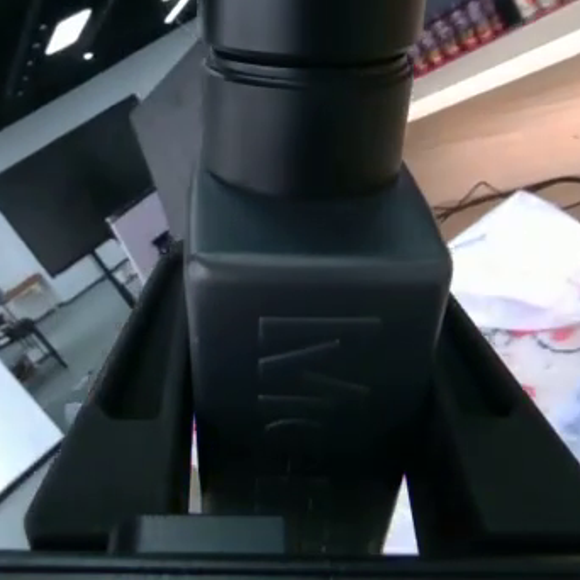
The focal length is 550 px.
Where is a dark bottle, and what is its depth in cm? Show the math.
Pixel: (321, 258)
Edge pixels: (187, 261), (450, 261)
Apparent size = 450 - 187 = 263 px
Actual size ≈ 3.5 cm
Distance = focal length × actual size / apparent size = 550 × 3.5 / 263 = 7.3 cm
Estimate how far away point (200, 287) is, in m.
0.072
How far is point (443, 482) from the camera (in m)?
0.078
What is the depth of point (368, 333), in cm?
7.5
